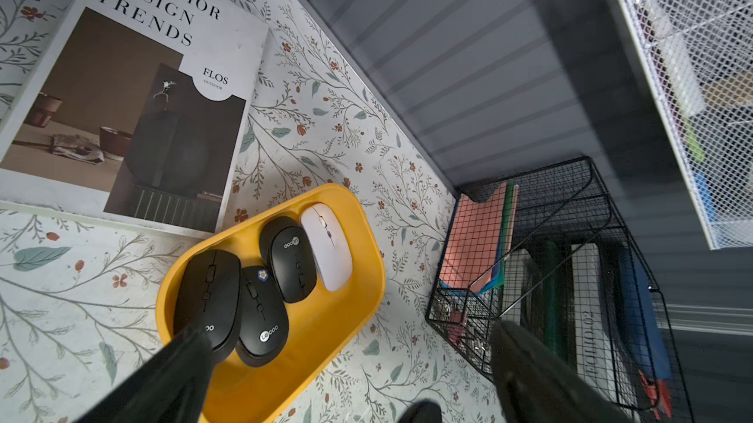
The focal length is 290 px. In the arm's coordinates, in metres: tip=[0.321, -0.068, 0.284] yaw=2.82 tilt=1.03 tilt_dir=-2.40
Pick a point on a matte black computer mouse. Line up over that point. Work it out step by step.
Matte black computer mouse: at (211, 289)
Spot straight below the gripper: (184, 310)
Offset right in the picture ≈ 0.019 m
Offset up in the picture ≈ 0.017 m
Picture right, in the arm's axes = (cos(yaw), sin(yaw)) = (cos(2.82), sin(2.82)) = (-0.949, 0.316)
Picture up, in the arm's axes = (-sin(yaw), cos(yaw)) = (-0.316, -0.949)
Move = offset right × picture right + offset up × picture up = 0.019 × (-0.949, 0.316) + 0.017 × (-0.316, -0.949) = (-0.023, -0.010) m
Target = tip + move = (0.321, -0.068) + (-0.023, -0.010) = (0.298, -0.078) m
Length of the move = √((-0.023)² + (-0.010)²) = 0.025 m
Lined up already (within 0.02 m)? 0.025 ≥ 0.02, so no
